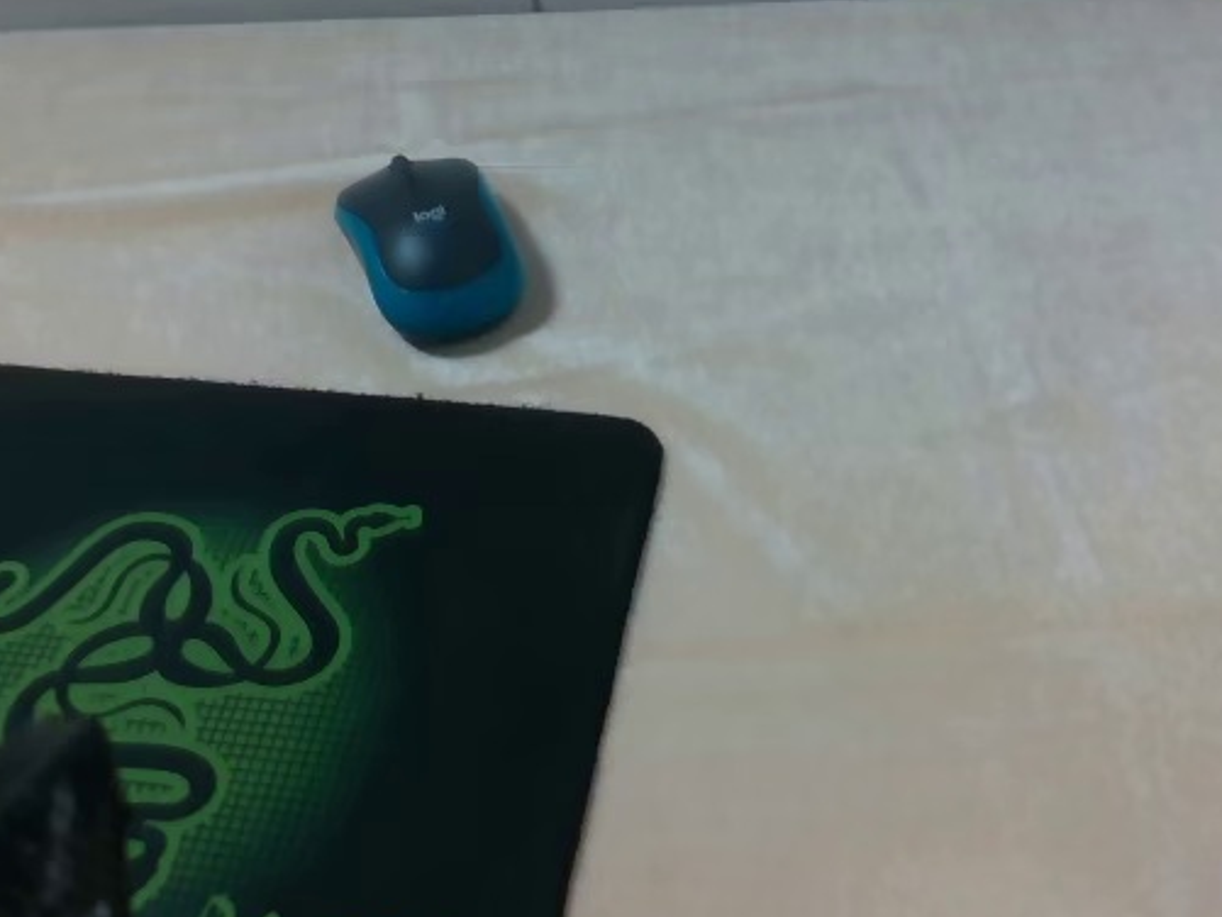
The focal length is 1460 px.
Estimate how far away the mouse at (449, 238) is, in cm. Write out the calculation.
Physical span ≈ 5.4 cm
Edge pixels: (369, 279), (502, 212)
Apparent span = √((502 − 369)² + (279 − 212)²) = 149 px
Depth = focal length × physical span ÷ apparent span = 1460 × 5.4 ÷ 149 = 52.9 cm
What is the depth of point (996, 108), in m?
0.598
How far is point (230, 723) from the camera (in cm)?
42.3
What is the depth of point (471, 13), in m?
0.665
